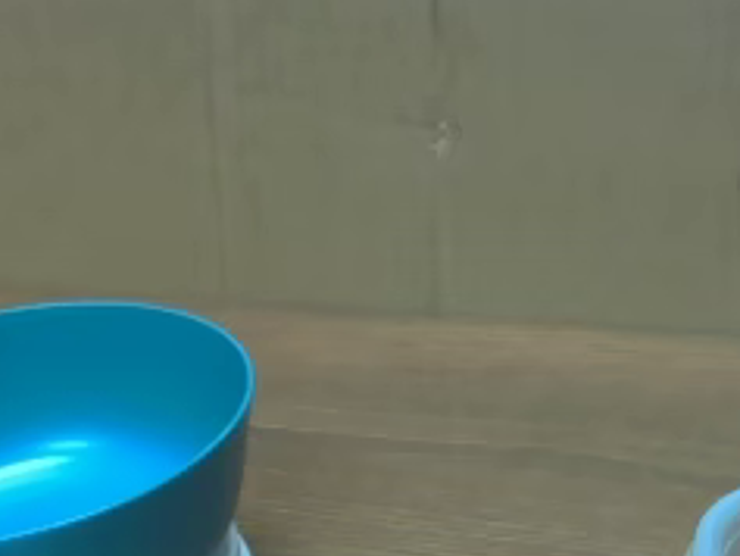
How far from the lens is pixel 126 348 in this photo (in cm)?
41.3

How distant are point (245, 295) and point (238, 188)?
7.3 centimetres

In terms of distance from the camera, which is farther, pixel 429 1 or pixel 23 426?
pixel 429 1

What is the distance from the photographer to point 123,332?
0.411 meters

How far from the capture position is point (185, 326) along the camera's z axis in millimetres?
395

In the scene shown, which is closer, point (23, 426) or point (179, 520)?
point (179, 520)

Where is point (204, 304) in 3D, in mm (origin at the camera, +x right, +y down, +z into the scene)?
(-113, 19, 698)

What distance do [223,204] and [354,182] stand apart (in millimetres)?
93

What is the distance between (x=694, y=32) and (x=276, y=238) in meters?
0.284

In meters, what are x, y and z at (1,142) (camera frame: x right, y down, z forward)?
(-0.253, -0.093, 0.706)

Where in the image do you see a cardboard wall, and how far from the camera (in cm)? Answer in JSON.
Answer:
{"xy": [451, 45], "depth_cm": 59.8}

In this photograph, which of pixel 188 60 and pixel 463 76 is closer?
pixel 463 76

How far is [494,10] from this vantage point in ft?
1.919

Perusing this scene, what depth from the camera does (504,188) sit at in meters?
0.617

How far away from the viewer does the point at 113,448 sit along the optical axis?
1.360 feet

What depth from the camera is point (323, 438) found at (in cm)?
51.6

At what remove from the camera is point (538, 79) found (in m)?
0.590

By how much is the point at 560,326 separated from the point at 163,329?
306 millimetres
